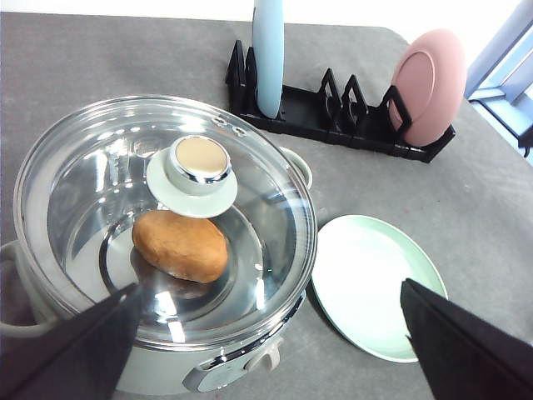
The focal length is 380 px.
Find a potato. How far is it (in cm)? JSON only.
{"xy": [186, 246], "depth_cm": 34.1}
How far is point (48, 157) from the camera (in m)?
0.303
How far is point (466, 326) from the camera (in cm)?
9.4
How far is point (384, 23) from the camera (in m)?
1.056
